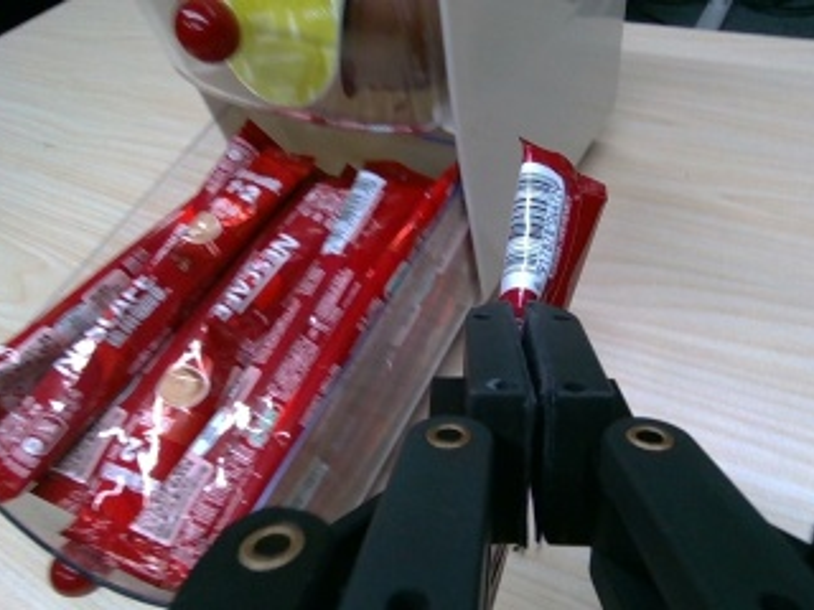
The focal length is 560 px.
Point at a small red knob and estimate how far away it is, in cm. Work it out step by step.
Pixel: (222, 34)
Edge pixels: (176, 31), (237, 31)
Span in the image = 237 − 176 = 61 px
Real span ≈ 1.6 cm
Depth = focal length × real span / span in the image = 560 × 1.6 / 61 = 14.7 cm
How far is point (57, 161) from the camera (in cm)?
37.9
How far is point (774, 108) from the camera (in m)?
0.315
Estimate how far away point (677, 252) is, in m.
0.259
